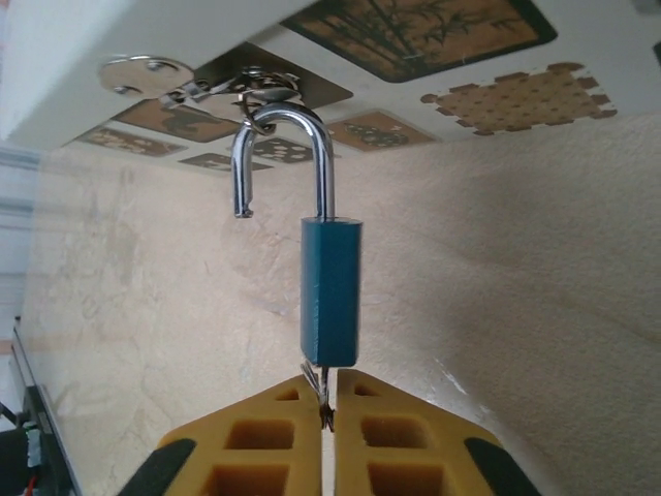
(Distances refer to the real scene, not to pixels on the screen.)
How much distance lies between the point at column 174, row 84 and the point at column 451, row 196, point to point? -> About 0.071 m
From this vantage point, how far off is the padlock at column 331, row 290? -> About 0.070 m
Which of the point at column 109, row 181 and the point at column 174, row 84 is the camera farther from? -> The point at column 109, row 181
